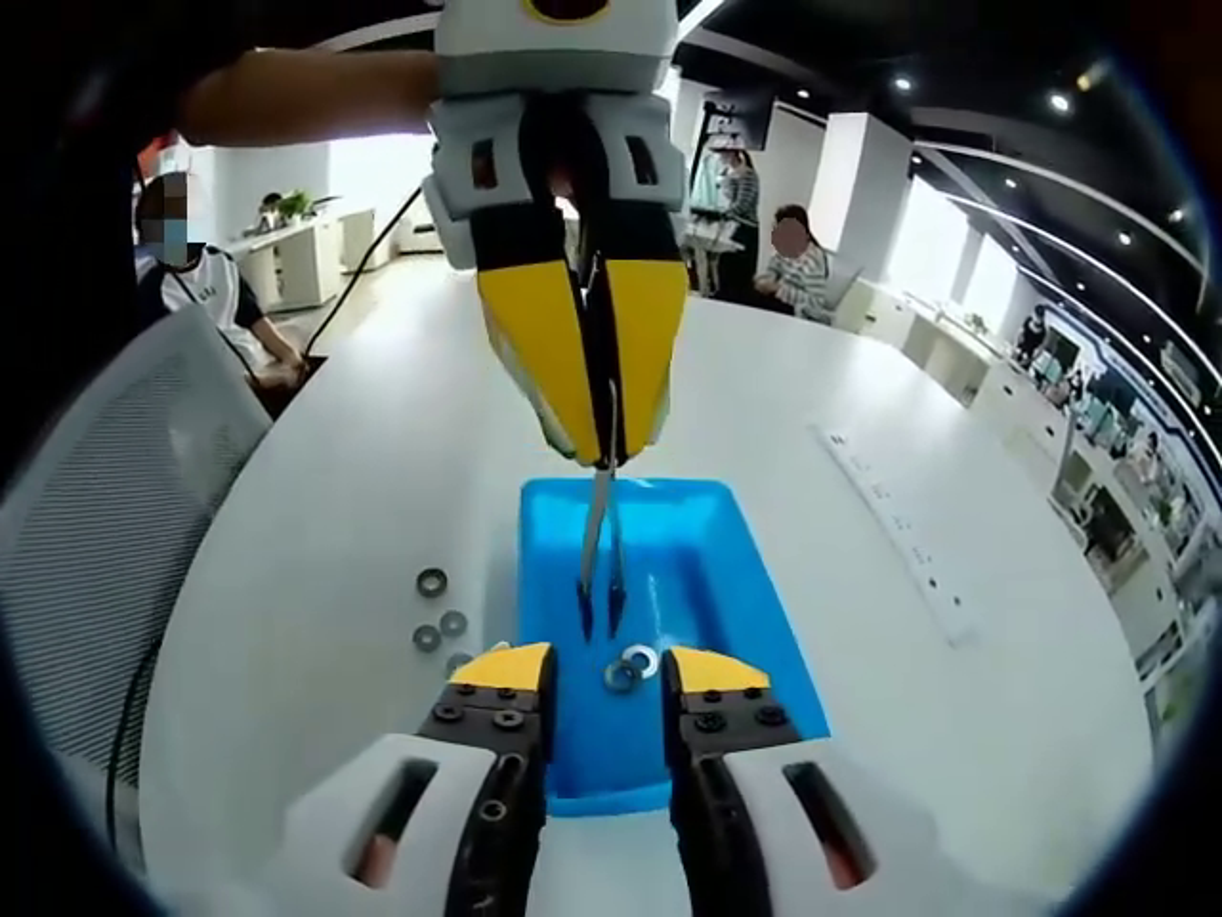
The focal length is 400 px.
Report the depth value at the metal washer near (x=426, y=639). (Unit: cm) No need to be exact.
approximately 19 centimeters

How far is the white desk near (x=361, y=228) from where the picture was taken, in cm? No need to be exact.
approximately 287 centimeters

